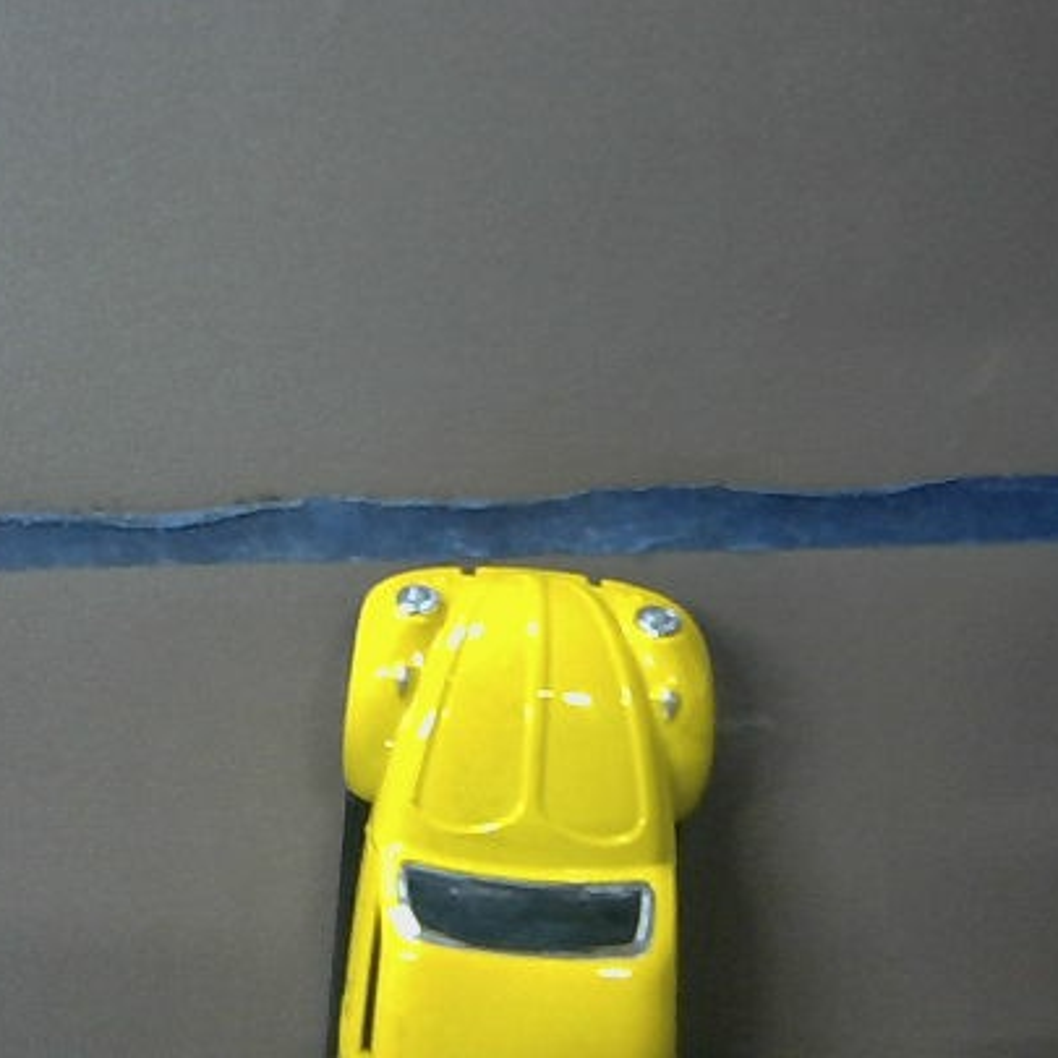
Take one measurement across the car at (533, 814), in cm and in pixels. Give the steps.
True size ≈ 3.6 cm
Edges: (369, 810), (680, 818)
Apparent size = √((680 − 369)² + (818 − 810)²) = 311 px
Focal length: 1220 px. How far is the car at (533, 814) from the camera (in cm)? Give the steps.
Depth = focal length × true size ÷ apparent size = 1220 × 3.6 ÷ 311 = 14.1 cm
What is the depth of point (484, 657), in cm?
14.6
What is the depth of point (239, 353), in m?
0.175
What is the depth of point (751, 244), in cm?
17.5
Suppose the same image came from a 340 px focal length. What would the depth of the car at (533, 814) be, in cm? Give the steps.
Depth = focal length × true size ÷ apparent size = 340 × 3.6 ÷ 311 = 3.9 cm
